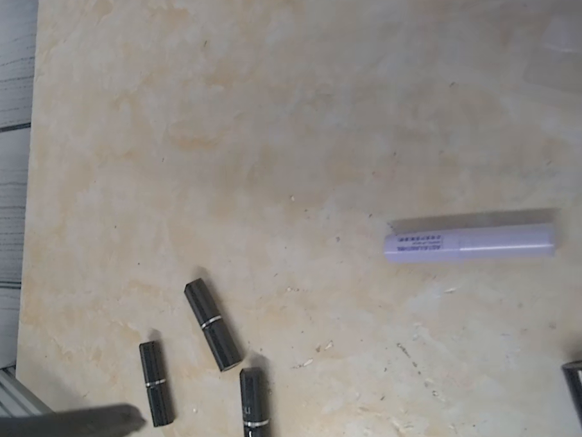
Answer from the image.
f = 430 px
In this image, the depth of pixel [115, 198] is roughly 17.4 inches.
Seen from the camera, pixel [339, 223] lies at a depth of 12.5 inches.
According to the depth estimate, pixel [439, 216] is 11.2 inches from the camera.
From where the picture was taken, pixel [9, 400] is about 21.0 inches away.
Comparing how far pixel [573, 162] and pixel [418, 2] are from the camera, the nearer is pixel [573, 162].
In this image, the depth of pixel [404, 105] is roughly 11.7 inches.
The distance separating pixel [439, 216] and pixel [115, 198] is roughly 12.4 inches.
